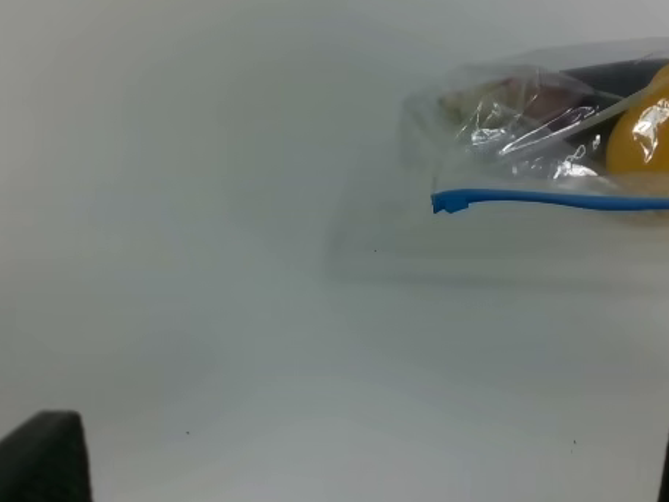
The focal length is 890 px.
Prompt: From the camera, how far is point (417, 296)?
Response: ~449 millimeters

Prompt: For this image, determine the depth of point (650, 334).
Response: ~428 millimeters

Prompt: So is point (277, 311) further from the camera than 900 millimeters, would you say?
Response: no

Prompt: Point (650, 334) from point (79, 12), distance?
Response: ~454 millimeters

